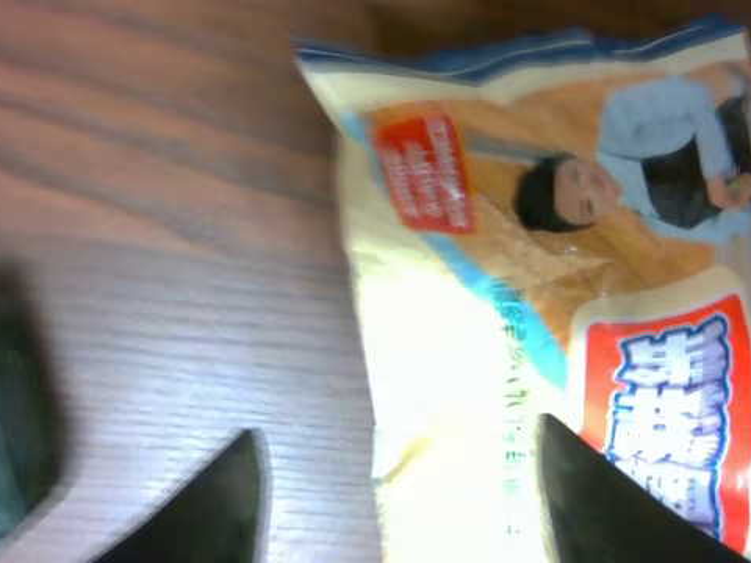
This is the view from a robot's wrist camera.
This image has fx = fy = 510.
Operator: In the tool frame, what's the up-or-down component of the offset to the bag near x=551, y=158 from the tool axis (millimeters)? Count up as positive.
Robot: 48
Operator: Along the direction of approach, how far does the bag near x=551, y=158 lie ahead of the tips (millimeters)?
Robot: 45
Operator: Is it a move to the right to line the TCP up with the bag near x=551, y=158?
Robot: yep
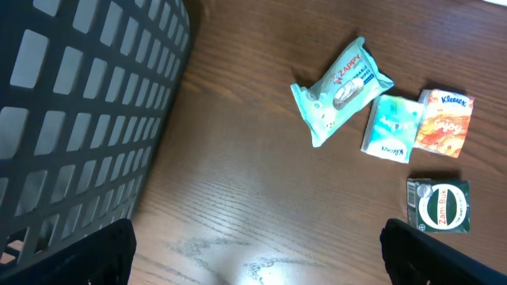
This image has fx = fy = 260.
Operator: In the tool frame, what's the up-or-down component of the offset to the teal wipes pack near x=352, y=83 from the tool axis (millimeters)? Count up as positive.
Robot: 3
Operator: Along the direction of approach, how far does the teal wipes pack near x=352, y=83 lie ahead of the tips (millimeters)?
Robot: 225
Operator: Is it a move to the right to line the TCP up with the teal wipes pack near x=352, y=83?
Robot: yep
